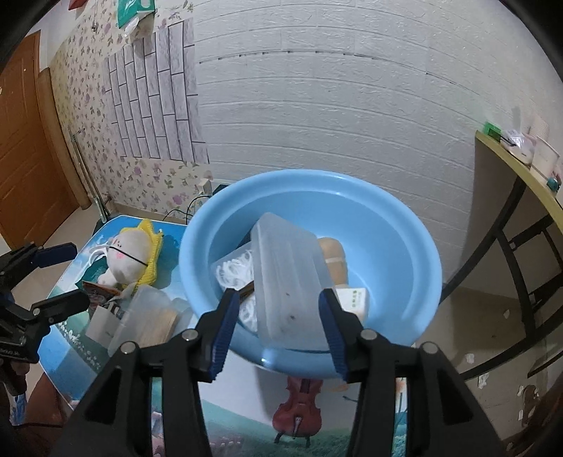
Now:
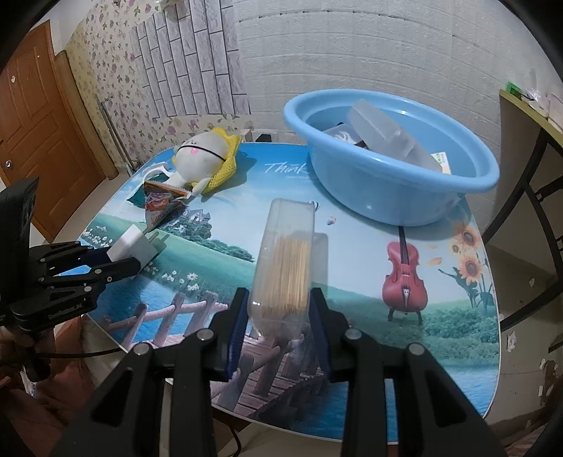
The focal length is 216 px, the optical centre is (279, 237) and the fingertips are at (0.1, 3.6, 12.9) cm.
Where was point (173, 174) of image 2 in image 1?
[108, 270]
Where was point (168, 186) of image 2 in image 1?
[102, 285]
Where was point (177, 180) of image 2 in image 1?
[110, 278]
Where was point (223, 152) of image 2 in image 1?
[144, 256]
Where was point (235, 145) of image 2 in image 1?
[157, 246]
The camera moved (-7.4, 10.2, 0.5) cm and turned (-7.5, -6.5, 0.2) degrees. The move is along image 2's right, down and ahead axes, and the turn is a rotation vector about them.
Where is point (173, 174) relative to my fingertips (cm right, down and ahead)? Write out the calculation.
In image 1: (108, 270)
Lens distortion: too large to triangulate
Depth by eye ≈ 26.4 cm
Right of the camera ≈ -14.7 cm
Down from the camera ≈ -8.6 cm
Offset = (right, down, depth) - fingertips = (-14.7, -8.6, 26.4) - (0.1, 3.6, 12.9) = (-14.8, -12.2, 13.5) cm
Would closing now pinch that exact spot? no
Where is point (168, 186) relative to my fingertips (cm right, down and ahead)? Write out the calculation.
In image 1: (102, 285)
Lens distortion: too large to triangulate
Depth by eye ≈ 24.1 cm
Right of the camera ≈ -14.0 cm
Down from the camera ≈ -6.4 cm
Offset = (right, down, depth) - fingertips = (-14.0, -6.4, 24.1) - (0.1, 3.6, 12.9) = (-14.1, -10.0, 11.2) cm
Would closing now pinch that exact spot? no
